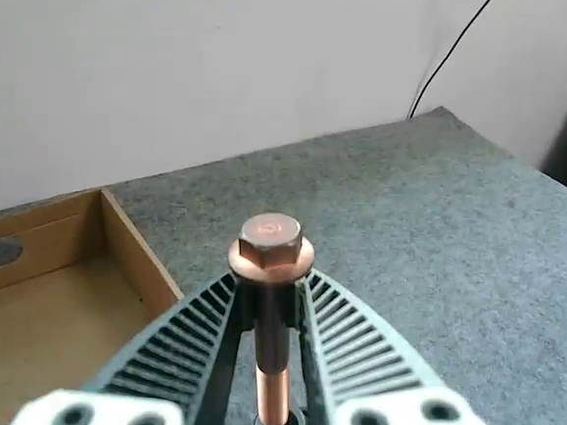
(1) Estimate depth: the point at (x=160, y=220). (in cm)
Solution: Maybe 42.0 cm.
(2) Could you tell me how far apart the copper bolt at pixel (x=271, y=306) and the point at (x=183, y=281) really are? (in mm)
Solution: Approximately 264 mm.
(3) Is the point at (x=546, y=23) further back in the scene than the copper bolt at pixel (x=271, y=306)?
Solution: Yes
